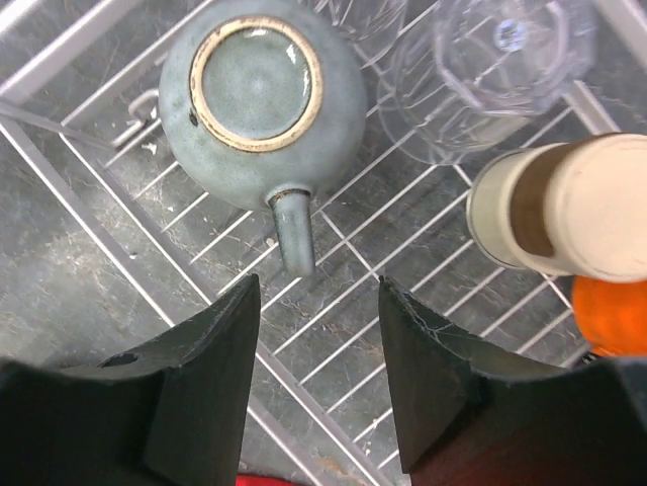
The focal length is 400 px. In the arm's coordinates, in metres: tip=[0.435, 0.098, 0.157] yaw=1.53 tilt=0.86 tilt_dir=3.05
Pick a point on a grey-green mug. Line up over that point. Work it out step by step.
Grey-green mug: pixel (260, 85)
Where the gripper would land: (314, 275)
Gap right in the image ≈ -0.022 m
Gap up in the image ≈ 0.080 m
Image right, in the arm's axes = (cos(yaw), sin(yaw)) = (cos(1.53), sin(1.53)) = (0.041, 0.999)
Image up, in the arm's axes = (-sin(yaw), cos(yaw)) = (-0.999, 0.041)
Move = gap right · image right + gap up · image up = -0.022 · (0.041, 0.999) + 0.080 · (-0.999, 0.041) = (-0.081, -0.019) m
Target = tip + move = (0.435, 0.098) + (-0.081, -0.019) = (0.354, 0.079) m
Distance to move = √((-0.081)² + (-0.019)²) = 0.083 m
Lined up before moving (within 0.02 m)? 0.083 ≥ 0.02, so no
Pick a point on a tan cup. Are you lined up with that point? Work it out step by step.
Tan cup: pixel (567, 208)
Where the gripper would land: (314, 275)
Gap right in the image ≈ 0.108 m
Gap up in the image ≈ 0.031 m
Image right, in the arm's axes = (cos(yaw), sin(yaw)) = (cos(1.53), sin(1.53)) = (0.041, 0.999)
Image up, in the arm's axes = (-sin(yaw), cos(yaw)) = (-0.999, 0.041)
Move = gap right · image right + gap up · image up = 0.108 · (0.041, 0.999) + 0.031 · (-0.999, 0.041) = (-0.027, 0.109) m
Target = tip + move = (0.435, 0.098) + (-0.027, 0.109) = (0.408, 0.207) m
Distance to move = √((-0.027)² + 0.109²) = 0.112 m
Lined up (within 0.02 m)? 0.112 ≥ 0.02, so no
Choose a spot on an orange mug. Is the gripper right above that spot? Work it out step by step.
Orange mug: pixel (612, 313)
Where the gripper would land: (314, 275)
Gap right in the image ≈ 0.171 m
Gap up in the image ≈ -0.026 m
Image right, in the arm's axes = (cos(yaw), sin(yaw)) = (cos(1.53), sin(1.53)) = (0.041, 0.999)
Image up, in the arm's axes = (-sin(yaw), cos(yaw)) = (-0.999, 0.041)
Move = gap right · image right + gap up · image up = 0.171 · (0.041, 0.999) + (-0.026) · (-0.999, 0.041) = (0.033, 0.170) m
Target = tip + move = (0.435, 0.098) + (0.033, 0.170) = (0.468, 0.268) m
Distance to move = √(0.033² + 0.170²) = 0.173 m
Lined up (within 0.02 m)? 0.173 ≥ 0.02, so no
